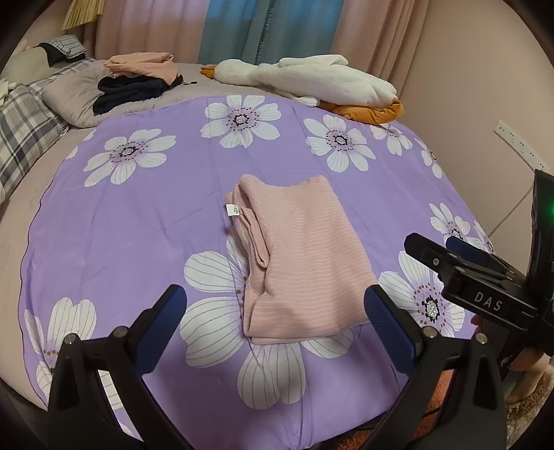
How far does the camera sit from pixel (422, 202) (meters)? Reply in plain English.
Along the camera's viewing axis, pixel (422, 202) is 0.525 m out.
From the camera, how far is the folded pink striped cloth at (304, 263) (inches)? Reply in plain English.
Seen from the camera, the folded pink striped cloth at (304, 263) lies at a depth of 10.5 in.
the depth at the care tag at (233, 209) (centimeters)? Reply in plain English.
The camera is separated from the care tag at (233, 209) by 27.3 cm.
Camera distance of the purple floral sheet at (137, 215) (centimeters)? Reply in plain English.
The purple floral sheet at (137, 215) sits 29.4 cm from the camera.
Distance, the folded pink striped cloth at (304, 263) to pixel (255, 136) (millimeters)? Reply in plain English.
Between the folded pink striped cloth at (304, 263) and pixel (255, 136), the distance is 393 mm.
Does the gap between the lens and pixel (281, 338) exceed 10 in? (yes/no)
No.
